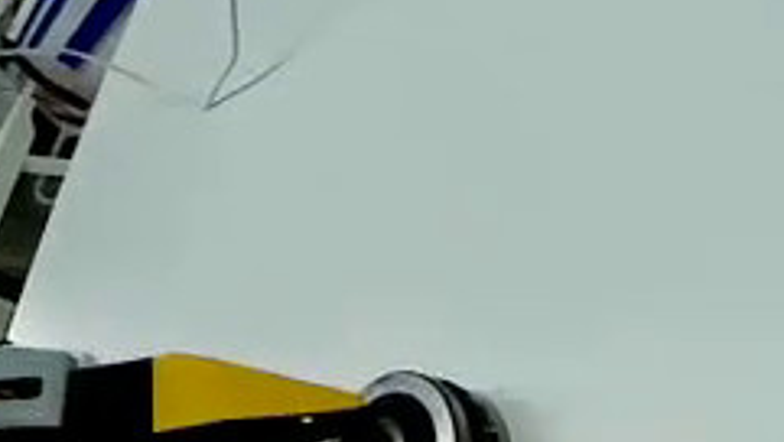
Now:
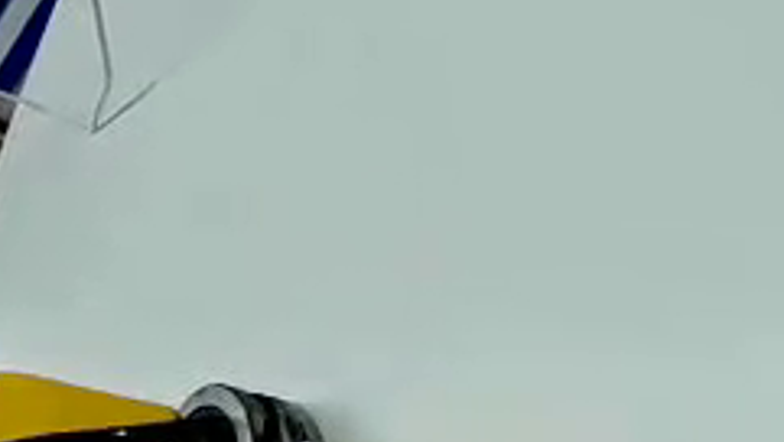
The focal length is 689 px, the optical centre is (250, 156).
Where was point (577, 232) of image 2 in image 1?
[764, 234]
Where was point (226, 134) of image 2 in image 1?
[371, 120]
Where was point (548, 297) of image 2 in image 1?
[736, 293]
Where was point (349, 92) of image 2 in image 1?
[517, 86]
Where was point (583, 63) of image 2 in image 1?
[765, 77]
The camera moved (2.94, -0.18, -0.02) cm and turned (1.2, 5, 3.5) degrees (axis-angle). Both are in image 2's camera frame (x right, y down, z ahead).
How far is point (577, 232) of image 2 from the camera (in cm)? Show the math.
Same point in image 1: (764, 234)
Lens distortion: too large to triangulate
Estimated depth ≈ 10.5 cm
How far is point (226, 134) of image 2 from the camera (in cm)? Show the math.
Same point in image 1: (371, 120)
Lens distortion: small
With the camera's turn undone = (371, 120) rotated by (-1.2, -5, -3.5) degrees = (308, 129)
Shift in x = 308 - 226 = 82 px
Pixels from centre = 308 - 250 = 58 px
Depth = (focal length · move right - pixels from centre · move ahead) / shift = (689 · 2.94 - 58 · (-0.02)) / 82 = (2025.66 - (-1.16)) / 82 = 2026.82 / 82 = 24.7 cm
